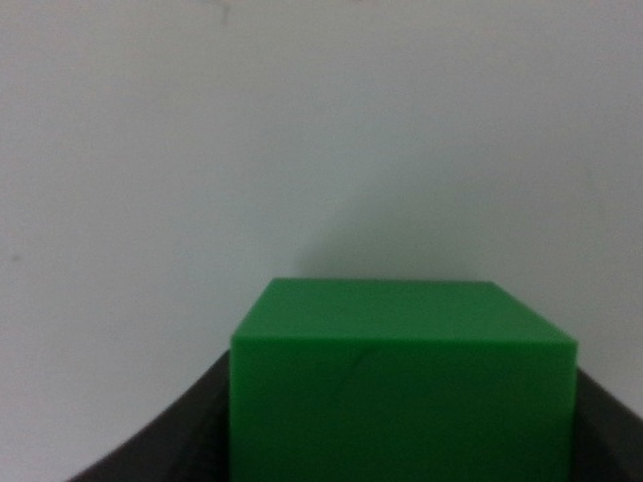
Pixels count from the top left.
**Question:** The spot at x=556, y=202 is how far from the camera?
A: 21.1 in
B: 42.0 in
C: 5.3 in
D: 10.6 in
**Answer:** C

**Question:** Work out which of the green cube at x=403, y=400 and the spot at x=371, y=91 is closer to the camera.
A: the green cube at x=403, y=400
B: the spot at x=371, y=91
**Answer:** A

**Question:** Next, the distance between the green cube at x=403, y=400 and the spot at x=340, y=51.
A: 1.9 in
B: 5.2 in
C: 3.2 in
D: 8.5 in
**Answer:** C

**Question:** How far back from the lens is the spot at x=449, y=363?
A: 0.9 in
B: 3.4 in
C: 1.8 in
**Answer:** B

